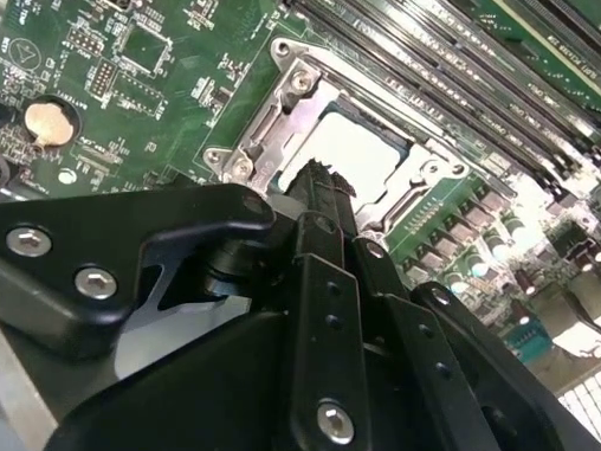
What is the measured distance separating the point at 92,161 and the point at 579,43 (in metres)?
0.20

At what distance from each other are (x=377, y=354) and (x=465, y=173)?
0.469ft

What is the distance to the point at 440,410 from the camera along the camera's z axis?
7.3 cm

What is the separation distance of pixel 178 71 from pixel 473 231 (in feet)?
0.51

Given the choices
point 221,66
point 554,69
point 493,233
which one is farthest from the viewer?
point 493,233

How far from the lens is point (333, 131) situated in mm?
193

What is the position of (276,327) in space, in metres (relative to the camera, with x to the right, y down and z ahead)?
(-0.004, 0.018, 0.084)

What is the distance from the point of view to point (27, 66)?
184 mm

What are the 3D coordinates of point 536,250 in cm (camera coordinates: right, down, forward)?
(11.9, 1.2, 23.9)

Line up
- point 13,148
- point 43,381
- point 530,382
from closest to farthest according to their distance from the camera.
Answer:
point 43,381
point 530,382
point 13,148

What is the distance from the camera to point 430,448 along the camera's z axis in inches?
2.76

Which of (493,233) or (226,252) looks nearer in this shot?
(226,252)

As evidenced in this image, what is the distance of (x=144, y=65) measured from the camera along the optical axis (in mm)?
185

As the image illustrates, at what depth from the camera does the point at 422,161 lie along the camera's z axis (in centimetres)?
20.3

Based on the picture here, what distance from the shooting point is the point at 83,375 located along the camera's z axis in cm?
6.7

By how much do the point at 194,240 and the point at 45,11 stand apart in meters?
0.14

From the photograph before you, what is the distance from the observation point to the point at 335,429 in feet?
0.20

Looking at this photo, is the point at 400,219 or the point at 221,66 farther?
the point at 400,219

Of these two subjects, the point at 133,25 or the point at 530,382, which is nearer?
the point at 530,382

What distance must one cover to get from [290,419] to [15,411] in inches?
1.57

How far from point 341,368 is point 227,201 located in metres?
0.05

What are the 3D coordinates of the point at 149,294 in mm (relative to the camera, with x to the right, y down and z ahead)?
(-30, 13, 91)

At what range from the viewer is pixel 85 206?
8.2cm
